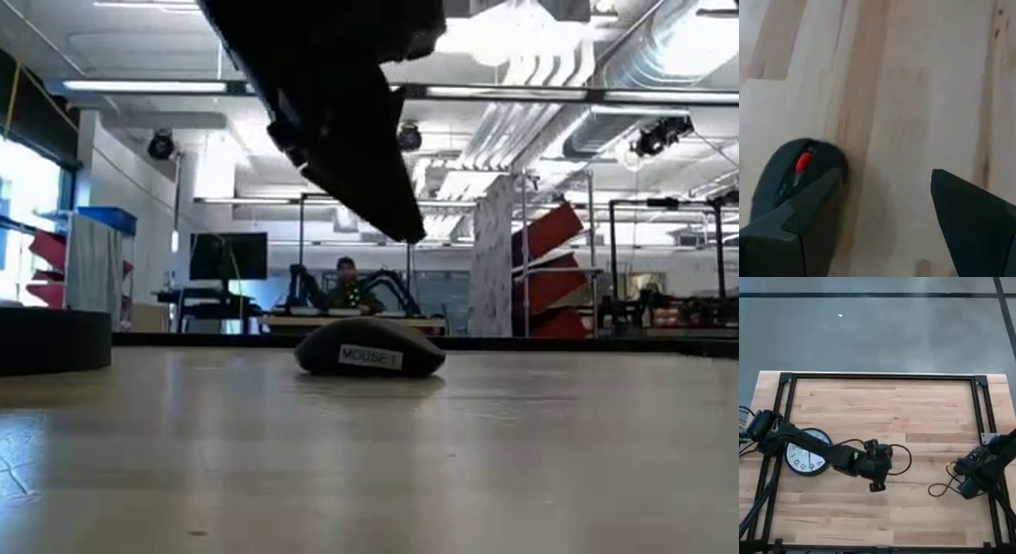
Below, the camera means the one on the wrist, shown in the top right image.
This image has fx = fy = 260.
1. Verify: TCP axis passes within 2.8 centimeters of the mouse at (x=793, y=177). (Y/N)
N
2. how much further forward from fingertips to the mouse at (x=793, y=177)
54 millimeters ahead.
